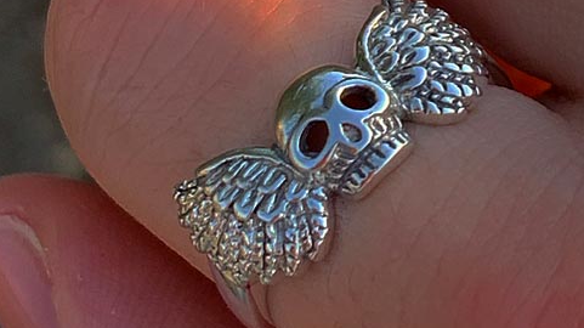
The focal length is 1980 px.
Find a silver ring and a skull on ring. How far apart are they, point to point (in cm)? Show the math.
Silver ring: pixel (328, 150), depth ≈ 11.5 cm
Skull on ring: pixel (340, 128), depth ≈ 11.5 cm
Offset in the image plane ≈ 0.1 cm
Depth offset = 11.5 − 11.5 = 0.0 cm
Straight-line distance = √(offset in the image plane² + depth offset²) = √(0.1² + 0.0²) = 0.1 cm
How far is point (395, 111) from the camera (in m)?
0.116
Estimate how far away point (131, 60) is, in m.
0.125
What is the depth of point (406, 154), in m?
0.117
